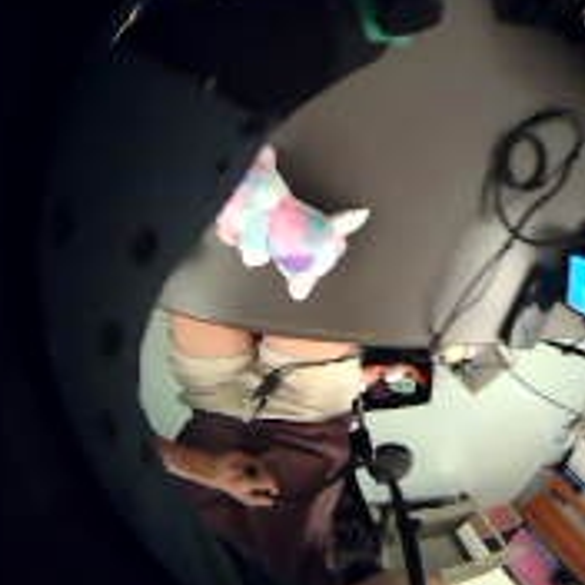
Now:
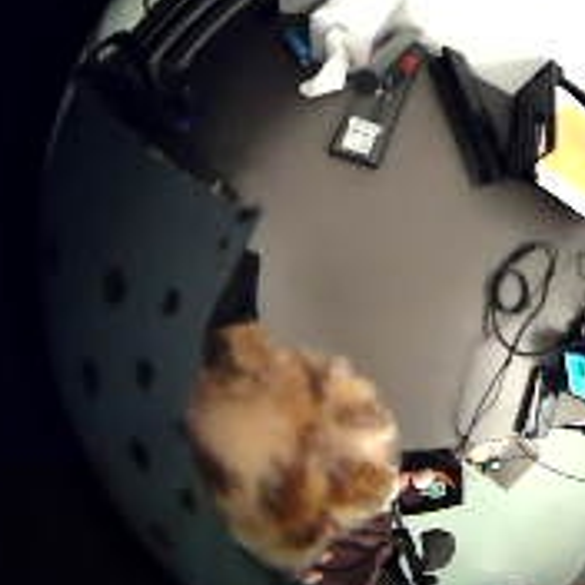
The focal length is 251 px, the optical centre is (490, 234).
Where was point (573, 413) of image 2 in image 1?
[561, 331]
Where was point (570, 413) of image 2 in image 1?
[558, 331]
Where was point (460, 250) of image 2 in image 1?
[468, 91]
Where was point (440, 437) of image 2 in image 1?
[409, 333]
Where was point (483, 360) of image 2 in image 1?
[476, 242]
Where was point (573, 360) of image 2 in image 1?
[580, 265]
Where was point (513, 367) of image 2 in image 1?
[511, 255]
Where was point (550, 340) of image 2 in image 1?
[558, 234]
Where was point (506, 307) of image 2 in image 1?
[516, 179]
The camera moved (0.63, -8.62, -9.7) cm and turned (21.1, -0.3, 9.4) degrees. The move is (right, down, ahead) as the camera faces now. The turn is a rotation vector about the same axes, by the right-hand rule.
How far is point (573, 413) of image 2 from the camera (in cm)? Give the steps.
Match in image 1: (561, 331)
Lens distortion: too large to triangulate
Depth: about 51.2 cm
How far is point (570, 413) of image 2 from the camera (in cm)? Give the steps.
Match in image 1: (558, 331)
Lens distortion: too large to triangulate
Depth: about 50.7 cm
